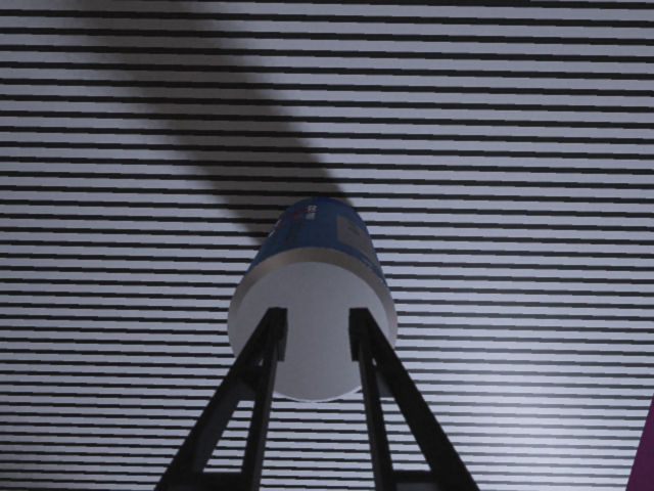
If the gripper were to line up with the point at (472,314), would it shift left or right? right
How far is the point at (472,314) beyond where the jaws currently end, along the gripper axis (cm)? 13.5
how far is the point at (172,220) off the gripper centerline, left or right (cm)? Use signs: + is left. 9.8
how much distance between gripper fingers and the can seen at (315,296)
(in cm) 2.7
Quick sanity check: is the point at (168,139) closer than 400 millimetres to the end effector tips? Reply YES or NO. YES
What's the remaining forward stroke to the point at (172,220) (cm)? 14.9
